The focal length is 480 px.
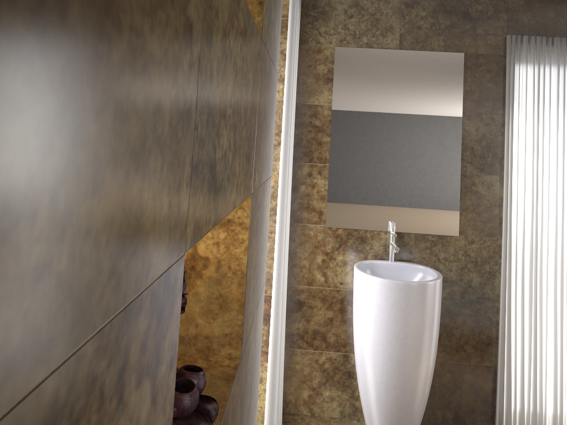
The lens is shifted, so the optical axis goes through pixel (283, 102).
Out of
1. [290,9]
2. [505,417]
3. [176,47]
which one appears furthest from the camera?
[505,417]

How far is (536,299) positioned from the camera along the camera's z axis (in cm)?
268

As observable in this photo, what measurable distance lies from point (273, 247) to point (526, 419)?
1679 mm

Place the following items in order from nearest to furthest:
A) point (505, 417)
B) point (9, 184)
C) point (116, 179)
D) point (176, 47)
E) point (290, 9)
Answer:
point (9, 184)
point (116, 179)
point (176, 47)
point (290, 9)
point (505, 417)

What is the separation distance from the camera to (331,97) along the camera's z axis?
113 inches

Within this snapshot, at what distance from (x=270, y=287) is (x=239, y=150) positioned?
6.53 ft

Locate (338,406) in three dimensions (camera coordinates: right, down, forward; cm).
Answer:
(31, 173, 273)

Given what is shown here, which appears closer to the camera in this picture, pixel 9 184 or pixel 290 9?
pixel 9 184

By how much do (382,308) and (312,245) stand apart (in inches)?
23.0

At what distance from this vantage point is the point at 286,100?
183 cm

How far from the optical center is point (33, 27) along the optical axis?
0.21 m

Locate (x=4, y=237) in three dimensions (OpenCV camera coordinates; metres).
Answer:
(-0.11, 0.05, 0.19)

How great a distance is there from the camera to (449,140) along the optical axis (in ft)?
9.23

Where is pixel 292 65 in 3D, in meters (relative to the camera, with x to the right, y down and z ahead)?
(0.03, -0.14, 1.84)

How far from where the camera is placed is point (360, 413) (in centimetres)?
272

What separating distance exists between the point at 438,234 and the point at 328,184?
2.30ft

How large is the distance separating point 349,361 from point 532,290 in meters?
1.11

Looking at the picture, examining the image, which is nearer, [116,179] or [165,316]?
[116,179]

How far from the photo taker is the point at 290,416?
8.88ft

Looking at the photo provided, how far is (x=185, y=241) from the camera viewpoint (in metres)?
0.49

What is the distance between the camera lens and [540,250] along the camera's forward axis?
8.88 feet

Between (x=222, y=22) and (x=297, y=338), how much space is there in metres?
2.61
